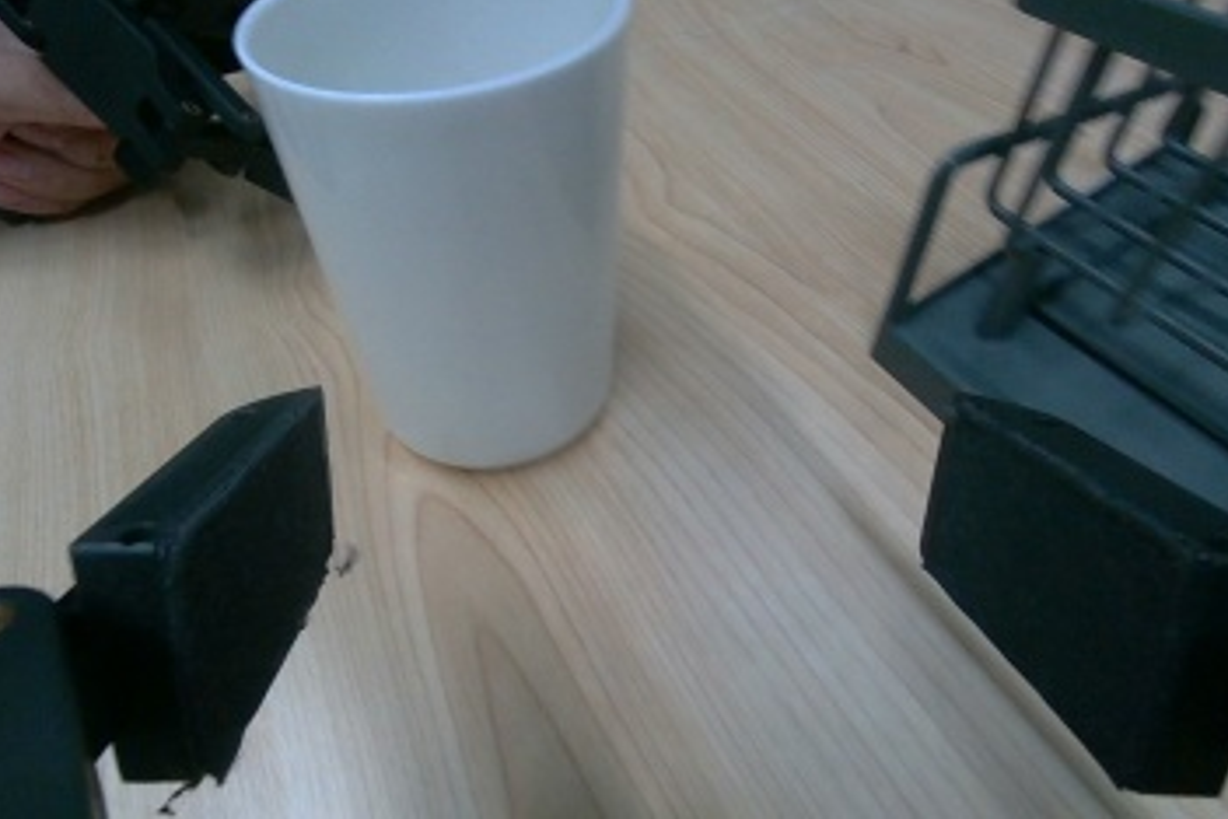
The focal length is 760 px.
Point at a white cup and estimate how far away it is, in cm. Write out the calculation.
Position in the image: (453, 302)
Edges: (306, 224), (617, 224)
Apparent size = 617 - 306 = 311 px
Real size ~ 6.2 cm
Distance = focal length * real size / apparent size = 760 * 6.2 / 311 = 15.2 cm
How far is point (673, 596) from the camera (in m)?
0.168
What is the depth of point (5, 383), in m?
0.227
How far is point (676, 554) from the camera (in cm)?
17.5
